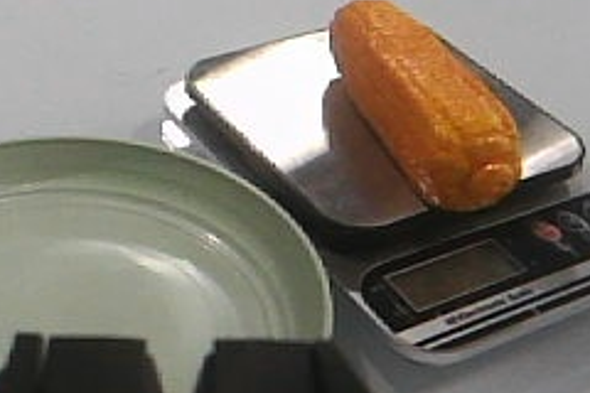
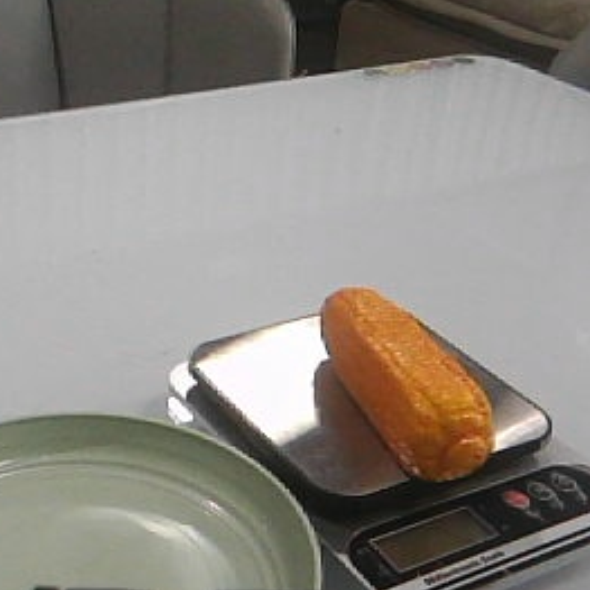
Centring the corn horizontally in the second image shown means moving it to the left.
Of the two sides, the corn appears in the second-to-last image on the right.
